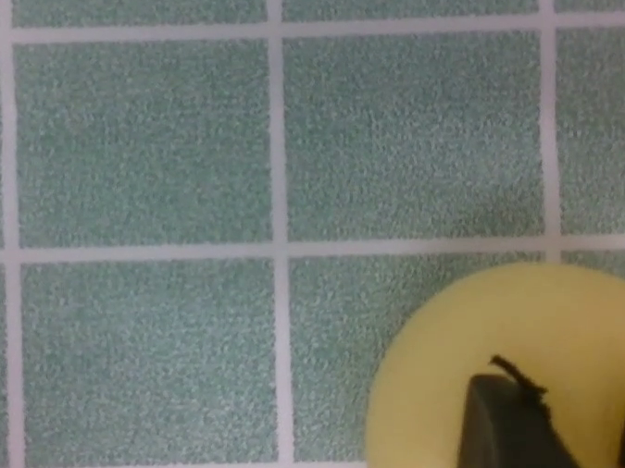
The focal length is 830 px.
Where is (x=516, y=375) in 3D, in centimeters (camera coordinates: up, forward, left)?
(-1.9, 11.6, -2.7)

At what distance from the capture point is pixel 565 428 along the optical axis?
0.11 m

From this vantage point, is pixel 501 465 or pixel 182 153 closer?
pixel 501 465

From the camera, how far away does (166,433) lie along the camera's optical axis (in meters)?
0.15

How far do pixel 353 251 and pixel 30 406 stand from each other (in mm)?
67

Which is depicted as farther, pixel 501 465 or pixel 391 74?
pixel 391 74

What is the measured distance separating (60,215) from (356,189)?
5.5 cm

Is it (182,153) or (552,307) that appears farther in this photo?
(182,153)

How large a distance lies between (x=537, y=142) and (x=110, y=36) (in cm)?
8.2

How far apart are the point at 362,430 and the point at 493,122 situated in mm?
62

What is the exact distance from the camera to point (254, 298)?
0.507 feet

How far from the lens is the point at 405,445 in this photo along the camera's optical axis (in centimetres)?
12.0

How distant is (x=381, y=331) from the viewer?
0.509ft

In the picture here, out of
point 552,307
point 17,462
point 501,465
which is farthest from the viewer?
point 17,462

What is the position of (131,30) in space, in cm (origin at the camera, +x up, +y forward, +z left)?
(3.8, 15.5, 3.4)

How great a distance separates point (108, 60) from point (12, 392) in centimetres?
6.5

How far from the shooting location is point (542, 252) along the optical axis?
0.16 metres

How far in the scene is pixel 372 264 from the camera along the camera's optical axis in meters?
0.15

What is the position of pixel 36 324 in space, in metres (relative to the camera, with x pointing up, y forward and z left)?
(-0.017, 0.153, 0.051)

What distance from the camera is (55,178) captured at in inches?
6.04

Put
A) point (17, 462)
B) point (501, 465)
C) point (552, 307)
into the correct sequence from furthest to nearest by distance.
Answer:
point (17, 462) → point (552, 307) → point (501, 465)

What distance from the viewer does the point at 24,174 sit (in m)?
0.15

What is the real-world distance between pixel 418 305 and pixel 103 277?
2.31 inches
